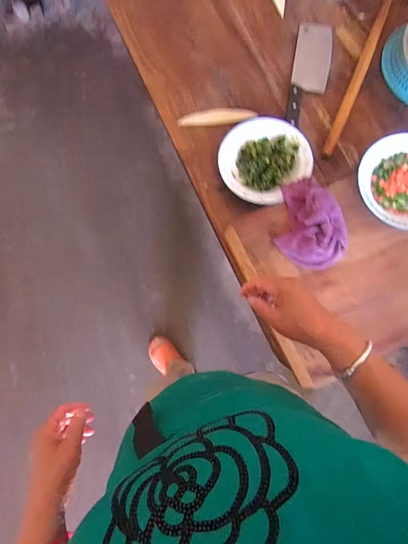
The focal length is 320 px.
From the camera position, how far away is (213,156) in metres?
0.69

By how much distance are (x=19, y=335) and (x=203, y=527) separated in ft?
4.51

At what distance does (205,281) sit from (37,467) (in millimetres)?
972

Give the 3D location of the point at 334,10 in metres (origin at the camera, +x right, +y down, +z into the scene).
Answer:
(0.308, -0.619, 0.746)

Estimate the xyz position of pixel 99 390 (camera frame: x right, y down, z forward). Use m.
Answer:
(-0.422, 0.476, 1.280)

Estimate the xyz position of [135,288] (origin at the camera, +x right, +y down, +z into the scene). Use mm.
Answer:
(-293, 69, 1349)

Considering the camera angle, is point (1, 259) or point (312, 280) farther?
point (1, 259)

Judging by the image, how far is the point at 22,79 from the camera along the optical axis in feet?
4.90

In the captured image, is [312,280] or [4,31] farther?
[4,31]

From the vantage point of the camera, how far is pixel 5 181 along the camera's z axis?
144.9 cm

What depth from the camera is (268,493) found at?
0.20 meters

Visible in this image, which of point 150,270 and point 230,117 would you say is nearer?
point 230,117

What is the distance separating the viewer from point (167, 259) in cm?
135.1

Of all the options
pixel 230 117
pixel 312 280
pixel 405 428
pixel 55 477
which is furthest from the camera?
pixel 230 117

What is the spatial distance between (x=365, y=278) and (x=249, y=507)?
523mm

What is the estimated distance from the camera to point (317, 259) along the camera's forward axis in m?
0.60

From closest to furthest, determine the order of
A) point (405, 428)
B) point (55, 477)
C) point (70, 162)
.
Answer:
1. point (405, 428)
2. point (55, 477)
3. point (70, 162)

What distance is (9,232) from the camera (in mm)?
1396

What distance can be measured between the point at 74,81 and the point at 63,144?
0.965ft

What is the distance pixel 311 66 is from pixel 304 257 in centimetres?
45.9

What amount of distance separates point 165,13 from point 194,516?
948mm

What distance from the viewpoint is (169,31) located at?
0.74m

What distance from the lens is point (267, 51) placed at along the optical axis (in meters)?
0.72
